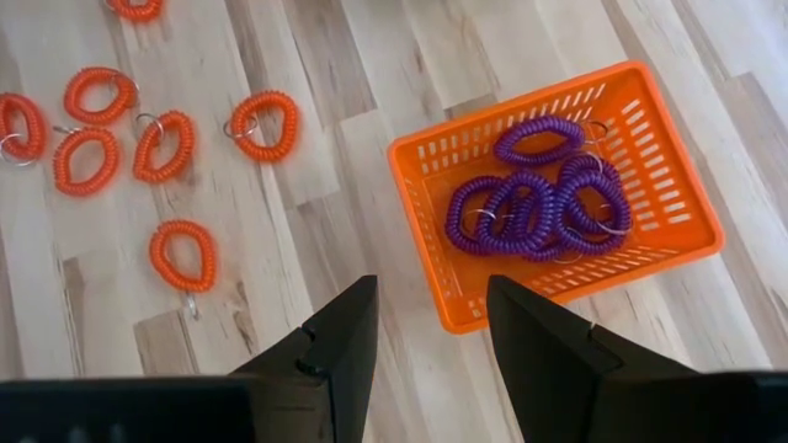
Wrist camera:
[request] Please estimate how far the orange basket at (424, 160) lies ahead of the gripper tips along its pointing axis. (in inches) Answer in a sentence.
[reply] The forward distance from the fingertips along the gripper's pointing direction to the orange basket at (424, 160) is 6.2 in.
